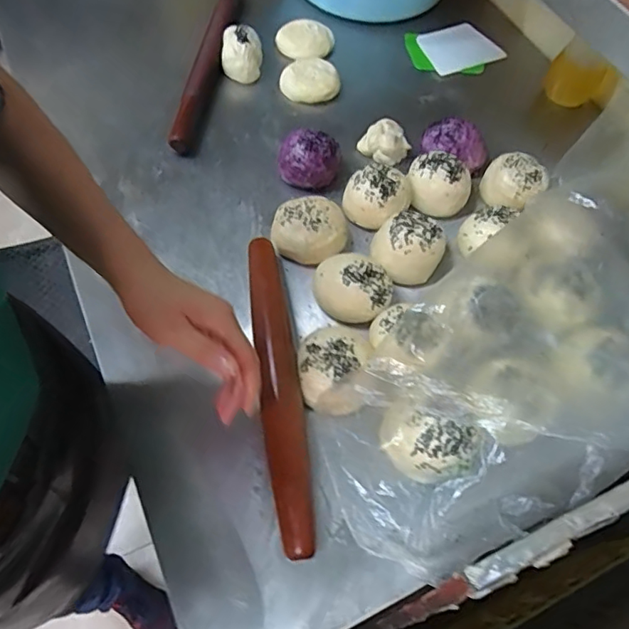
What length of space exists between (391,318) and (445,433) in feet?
0.45

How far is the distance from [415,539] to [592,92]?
729mm

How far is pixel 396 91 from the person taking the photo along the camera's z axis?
86.7 cm

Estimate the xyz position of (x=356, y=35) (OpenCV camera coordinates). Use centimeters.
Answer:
(7.4, -49.6, 95.2)

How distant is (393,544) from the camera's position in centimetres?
49.8

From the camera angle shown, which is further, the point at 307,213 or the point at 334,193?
the point at 334,193

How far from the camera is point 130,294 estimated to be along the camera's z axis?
40.7 centimetres

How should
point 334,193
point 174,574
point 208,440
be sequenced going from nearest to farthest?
point 174,574 → point 208,440 → point 334,193

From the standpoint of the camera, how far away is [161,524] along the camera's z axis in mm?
517

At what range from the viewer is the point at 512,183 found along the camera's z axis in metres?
0.70

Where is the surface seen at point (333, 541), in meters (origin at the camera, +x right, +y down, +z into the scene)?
(0.018, 0.216, 0.510)

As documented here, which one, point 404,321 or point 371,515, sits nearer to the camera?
point 371,515

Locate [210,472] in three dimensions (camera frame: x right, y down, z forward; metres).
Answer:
(-0.104, 0.158, 0.535)

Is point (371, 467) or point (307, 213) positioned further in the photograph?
point (307, 213)

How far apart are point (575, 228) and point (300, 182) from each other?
342 mm

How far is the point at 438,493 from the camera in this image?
1.706 ft

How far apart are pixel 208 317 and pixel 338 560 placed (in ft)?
0.88

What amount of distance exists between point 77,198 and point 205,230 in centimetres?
28.1

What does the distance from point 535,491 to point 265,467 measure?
26.6 centimetres

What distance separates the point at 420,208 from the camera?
28.07 inches

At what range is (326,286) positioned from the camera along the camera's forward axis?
0.62m

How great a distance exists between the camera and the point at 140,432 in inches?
21.78

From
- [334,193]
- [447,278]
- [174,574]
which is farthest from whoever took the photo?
[334,193]
